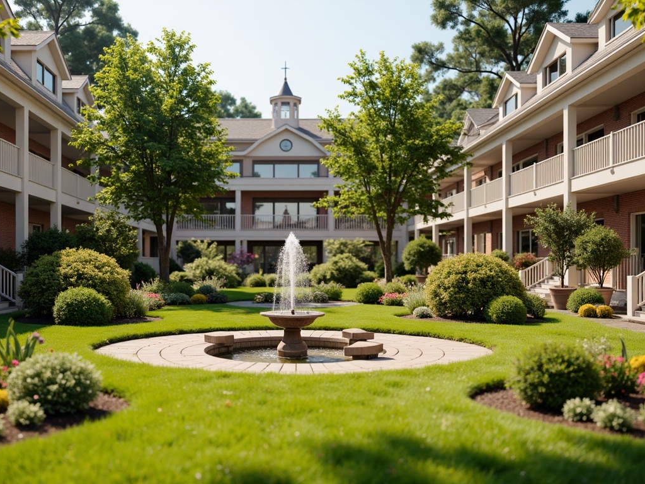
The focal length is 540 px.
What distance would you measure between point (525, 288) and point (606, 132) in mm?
7869

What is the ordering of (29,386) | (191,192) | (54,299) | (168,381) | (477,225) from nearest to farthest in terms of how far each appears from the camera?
(29,386)
(168,381)
(54,299)
(191,192)
(477,225)

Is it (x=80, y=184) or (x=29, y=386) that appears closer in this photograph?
(x=29, y=386)

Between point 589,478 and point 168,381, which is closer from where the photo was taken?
point 589,478

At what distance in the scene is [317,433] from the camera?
14.6ft

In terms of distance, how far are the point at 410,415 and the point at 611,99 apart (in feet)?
52.7

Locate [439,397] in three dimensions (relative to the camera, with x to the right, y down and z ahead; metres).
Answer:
(1.21, 1.62, 5.77)

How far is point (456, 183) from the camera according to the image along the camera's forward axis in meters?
35.4

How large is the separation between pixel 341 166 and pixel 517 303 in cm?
964

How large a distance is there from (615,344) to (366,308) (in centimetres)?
813

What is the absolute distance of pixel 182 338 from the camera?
1045cm

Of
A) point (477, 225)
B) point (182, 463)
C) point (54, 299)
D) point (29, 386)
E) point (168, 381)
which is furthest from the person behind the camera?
point (477, 225)

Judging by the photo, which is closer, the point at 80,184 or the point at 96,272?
the point at 96,272

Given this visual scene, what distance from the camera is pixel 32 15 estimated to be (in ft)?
134

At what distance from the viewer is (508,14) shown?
36011 mm

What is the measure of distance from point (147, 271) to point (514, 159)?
59.4ft

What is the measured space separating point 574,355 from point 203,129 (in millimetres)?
17380

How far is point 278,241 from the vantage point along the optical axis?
36.7m

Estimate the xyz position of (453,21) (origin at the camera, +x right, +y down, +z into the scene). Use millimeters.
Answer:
(8938, -15148, 37987)

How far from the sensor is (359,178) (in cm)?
2109

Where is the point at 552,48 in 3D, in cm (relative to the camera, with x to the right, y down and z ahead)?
(878, -742, 2143)

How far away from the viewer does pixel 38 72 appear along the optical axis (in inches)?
785

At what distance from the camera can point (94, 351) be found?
335 inches
